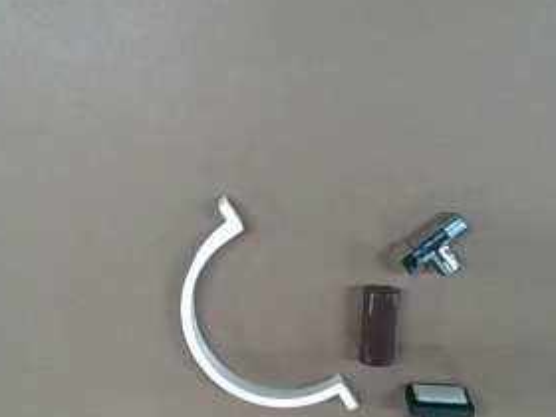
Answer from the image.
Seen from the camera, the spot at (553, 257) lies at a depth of 0.627 m.
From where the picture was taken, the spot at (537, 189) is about 0.619 m away.
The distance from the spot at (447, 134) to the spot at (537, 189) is 0.084 m.
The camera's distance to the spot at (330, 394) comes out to 0.618 m.
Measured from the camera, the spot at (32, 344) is 0.636 m away.
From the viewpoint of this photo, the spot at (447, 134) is 0.613 m away.
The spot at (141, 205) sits 0.620 m from the camera.
